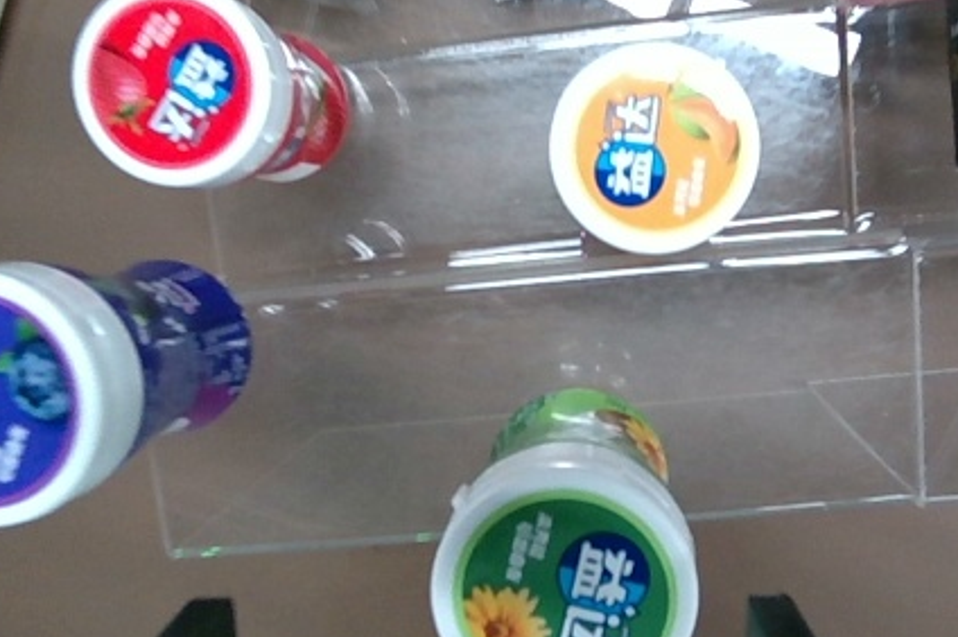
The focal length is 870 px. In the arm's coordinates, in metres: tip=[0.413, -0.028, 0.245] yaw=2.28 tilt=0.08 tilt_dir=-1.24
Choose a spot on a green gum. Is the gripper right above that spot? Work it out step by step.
Green gum: pixel (565, 586)
Spot straight below the gripper: (513, 562)
Error right in the image: about 0.010 m
Error up in the image: about -0.005 m
Image right, in the arm's axes = (cos(yaw), sin(yaw)) = (cos(2.28), sin(2.28)) = (-0.651, 0.759)
Image up, in the arm's axes = (-sin(yaw), cos(yaw)) = (-0.759, -0.651)
Move = error right * image right + error up * image up = 0.010 * (-0.651, 0.759) + (-0.005) * (-0.759, -0.651) = (-0.003, 0.011) m
New position = tip + move = (0.413, -0.028) + (-0.003, 0.011) = (0.410, -0.017) m
Length of the move = sqrt((-0.003)^2 + 0.011^2) = 0.011 m
Lined up (within 0.02 m)? 0.011 < 0.02, so yes
